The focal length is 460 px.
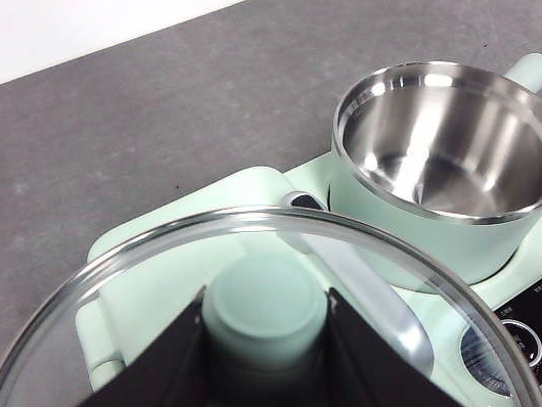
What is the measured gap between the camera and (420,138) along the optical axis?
0.402m

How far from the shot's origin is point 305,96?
1.881ft

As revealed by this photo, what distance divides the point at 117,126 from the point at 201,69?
14.1cm

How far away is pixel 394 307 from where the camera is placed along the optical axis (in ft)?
0.869

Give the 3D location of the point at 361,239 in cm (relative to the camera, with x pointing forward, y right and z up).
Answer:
(16.8, 3.3, -1.3)

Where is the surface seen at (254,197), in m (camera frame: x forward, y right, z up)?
(0.362, -0.013, 0.004)

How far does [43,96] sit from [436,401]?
620 mm

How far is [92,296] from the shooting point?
0.155m

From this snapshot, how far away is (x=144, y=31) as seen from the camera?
66.7 cm

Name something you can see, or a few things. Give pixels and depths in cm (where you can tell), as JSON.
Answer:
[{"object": "small steamer", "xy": [448, 154], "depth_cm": 40.2}, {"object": "control panel", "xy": [535, 329], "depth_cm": 32.4}, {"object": "glass lid", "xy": [137, 288]}]

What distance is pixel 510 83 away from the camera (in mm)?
355

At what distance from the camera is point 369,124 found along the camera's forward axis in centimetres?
37.8

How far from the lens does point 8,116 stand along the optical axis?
562mm

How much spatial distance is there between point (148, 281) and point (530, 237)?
29.5 cm

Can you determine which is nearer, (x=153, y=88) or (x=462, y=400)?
(x=462, y=400)

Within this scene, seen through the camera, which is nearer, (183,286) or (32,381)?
(183,286)

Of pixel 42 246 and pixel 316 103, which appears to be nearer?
pixel 42 246

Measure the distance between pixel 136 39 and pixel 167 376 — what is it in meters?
0.656
